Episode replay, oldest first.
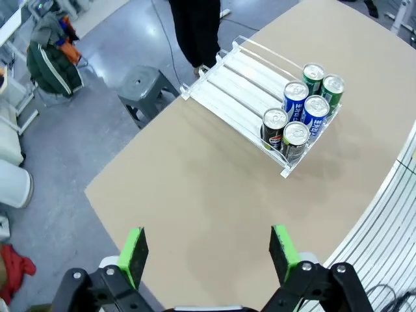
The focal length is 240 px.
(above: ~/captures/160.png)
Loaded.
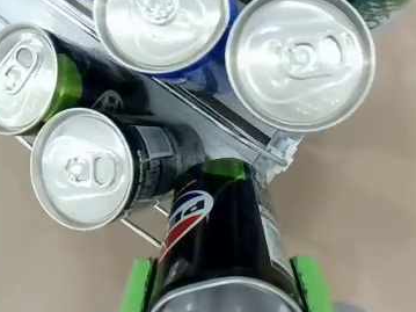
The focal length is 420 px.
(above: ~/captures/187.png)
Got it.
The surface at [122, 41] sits 152 millimeters from the camera.
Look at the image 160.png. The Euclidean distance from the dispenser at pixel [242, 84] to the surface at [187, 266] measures 514 millimeters.
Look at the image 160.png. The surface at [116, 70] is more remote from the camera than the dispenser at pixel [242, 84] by 1445 millimeters.
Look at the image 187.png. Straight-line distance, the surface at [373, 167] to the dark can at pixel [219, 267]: 197 millimeters.
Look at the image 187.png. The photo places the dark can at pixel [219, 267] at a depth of 116 millimeters.
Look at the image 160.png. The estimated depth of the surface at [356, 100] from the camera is 560 millimeters.
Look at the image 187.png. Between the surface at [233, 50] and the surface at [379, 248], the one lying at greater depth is the surface at [379, 248].
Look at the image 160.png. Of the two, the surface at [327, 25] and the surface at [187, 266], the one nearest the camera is the surface at [187, 266].
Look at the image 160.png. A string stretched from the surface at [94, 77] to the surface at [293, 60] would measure 2160 millimeters.
